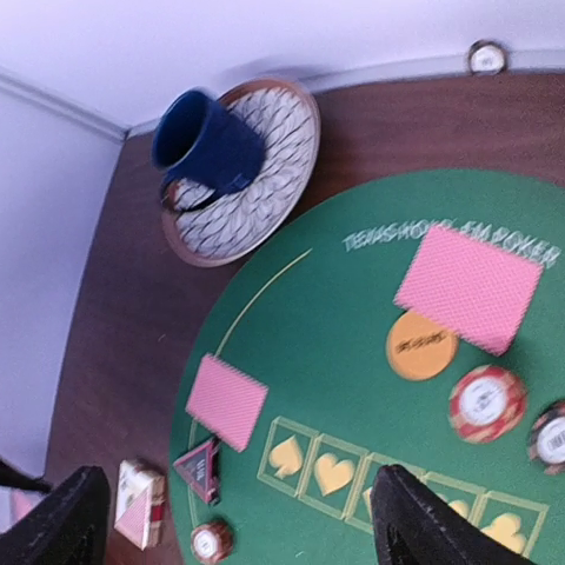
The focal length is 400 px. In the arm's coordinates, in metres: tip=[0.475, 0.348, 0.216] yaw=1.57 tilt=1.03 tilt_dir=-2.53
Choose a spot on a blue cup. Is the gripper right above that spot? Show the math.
Blue cup: at (203, 144)
Going straight down, the gripper lands at: (446, 437)
Error right in the image ≈ -0.131 m
Error up in the image ≈ 0.247 m
Image right, in the arm's axes = (cos(yaw), sin(yaw)) = (cos(1.57), sin(1.57)) = (0.001, 1.000)
Image up, in the arm's axes = (-sin(yaw), cos(yaw)) = (-1.000, 0.001)
Move = error right × image right + error up × image up = -0.131 × (0.001, 1.000) + 0.247 × (-1.000, 0.001) = (-0.247, -0.131) m
Goal = tip + move = (0.475, 0.348) + (-0.247, -0.131) = (0.228, 0.217) m
Length of the move = √((-0.247)² + (-0.131)²) = 0.280 m
Lined up (within 0.02 m)? 0.280 ≥ 0.02, so no
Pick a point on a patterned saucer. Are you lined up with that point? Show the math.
Patterned saucer: at (213, 236)
Going straight down, the gripper lands at: (446, 437)
Error right in the image ≈ -0.199 m
Error up in the image ≈ 0.210 m
Image right, in the arm's axes = (cos(yaw), sin(yaw)) = (cos(1.57), sin(1.57)) = (0.001, 1.000)
Image up, in the arm's axes = (-sin(yaw), cos(yaw)) = (-1.000, 0.001)
Move = error right × image right + error up × image up = -0.199 × (0.001, 1.000) + 0.210 × (-1.000, 0.001) = (-0.210, -0.199) m
Goal = tip + move = (0.475, 0.348) + (-0.210, -0.199) = (0.265, 0.149) m
Length of the move = √((-0.210)² + (-0.199)²) = 0.289 m
Lined up (within 0.02 m)? 0.289 ≥ 0.02, so no
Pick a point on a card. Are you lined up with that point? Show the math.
Card: at (467, 285)
Going straight down, the gripper lands at: (446, 437)
Error right in the image ≈ 0.030 m
Error up in the image ≈ 0.098 m
Image right, in the arm's axes = (cos(yaw), sin(yaw)) = (cos(1.57), sin(1.57)) = (0.001, 1.000)
Image up, in the arm's axes = (-sin(yaw), cos(yaw)) = (-1.000, 0.001)
Move = error right × image right + error up × image up = 0.030 × (0.001, 1.000) + 0.098 × (-1.000, 0.001) = (-0.098, 0.030) m
Goal = tip + move = (0.475, 0.348) + (-0.098, 0.030) = (0.377, 0.378) m
Length of the move = √((-0.098)² + 0.030²) = 0.102 m
Lined up (within 0.02 m)? 0.102 ≥ 0.02, so no
